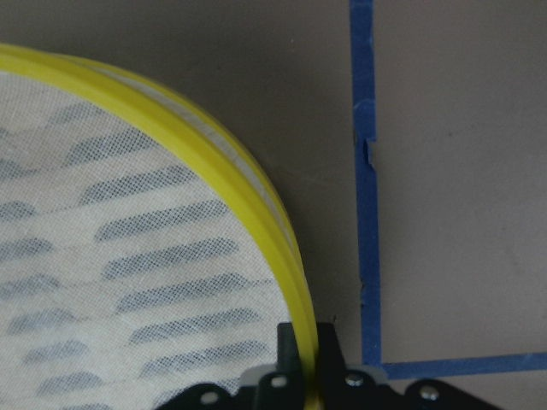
Report the depth value at pixel 444,342. Roughly is fine.
Answer:
~20 cm.
nearer the camera? pixel 437,282 or pixel 297,253
Answer:
Pixel 297,253.
Using depth, how far is pixel 331,171 from pixel 297,253? Roughly is fine.
Answer:
~4 cm.
Estimate the camera's range to pixel 331,171. Roughly is fine.
Answer:
~18 cm.
Distance of pixel 444,342 relative to pixel 163,251? Roughly is fine.
Answer:
~15 cm.
In this image, is pixel 24,293 over 30 cm away from the camera?
Answer:
No.
